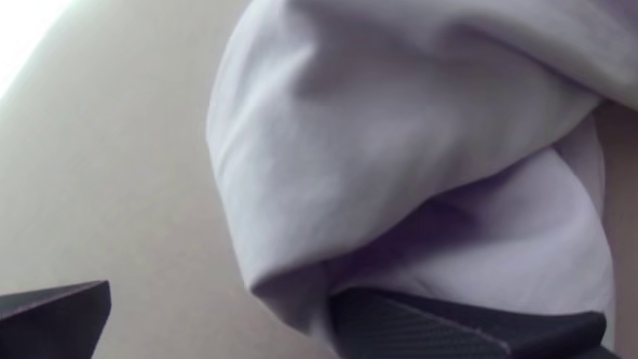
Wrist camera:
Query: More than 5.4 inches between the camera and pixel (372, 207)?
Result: no
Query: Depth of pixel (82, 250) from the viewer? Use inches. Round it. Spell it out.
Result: six inches
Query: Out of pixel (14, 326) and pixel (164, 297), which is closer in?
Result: pixel (14, 326)
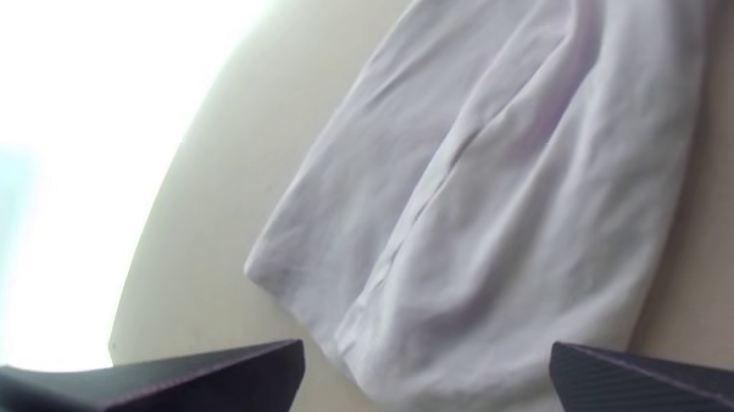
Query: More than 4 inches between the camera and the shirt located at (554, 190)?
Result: yes
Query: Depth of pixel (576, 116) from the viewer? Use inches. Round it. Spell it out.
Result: seven inches
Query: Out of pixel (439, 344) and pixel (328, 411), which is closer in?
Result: pixel (439, 344)
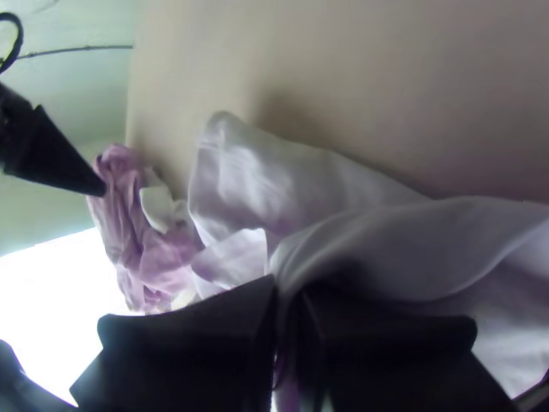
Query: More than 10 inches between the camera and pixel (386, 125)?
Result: no
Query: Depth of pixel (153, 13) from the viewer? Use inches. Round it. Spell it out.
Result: thirteen inches
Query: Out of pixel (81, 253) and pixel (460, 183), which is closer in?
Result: pixel (460, 183)
